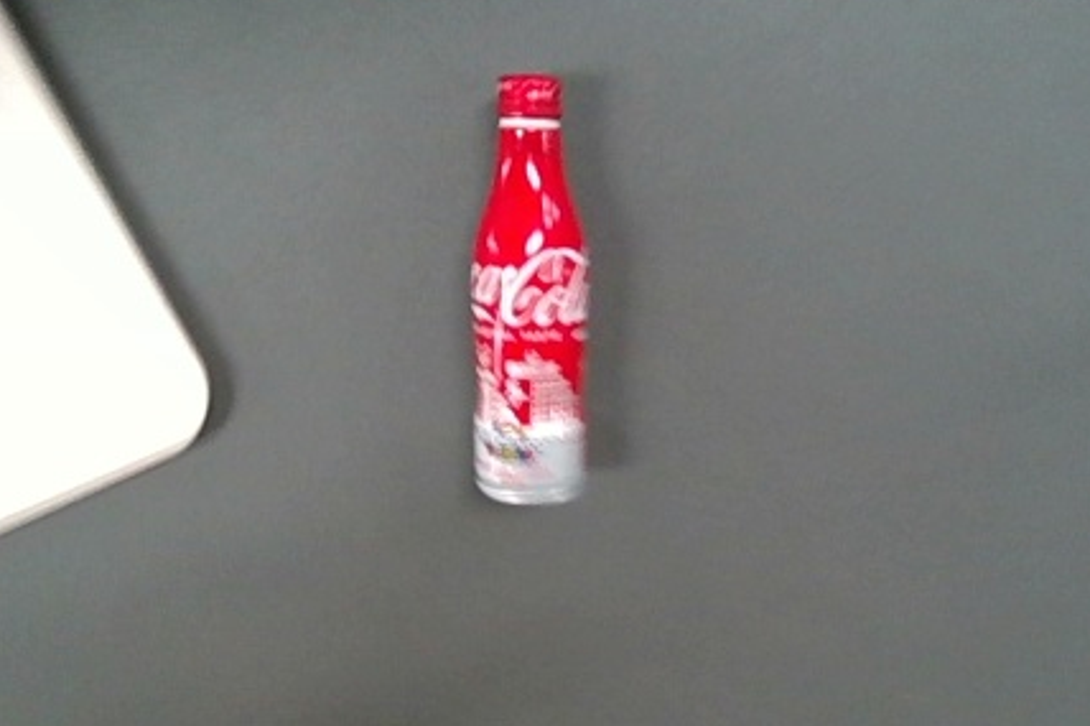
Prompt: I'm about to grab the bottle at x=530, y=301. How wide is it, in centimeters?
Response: The bottle at x=530, y=301: about 5.1 cm.

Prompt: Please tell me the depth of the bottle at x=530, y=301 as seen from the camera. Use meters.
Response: It's roughly 0.411 m from the lens.

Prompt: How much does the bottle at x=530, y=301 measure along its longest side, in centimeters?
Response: close to 18.2 cm

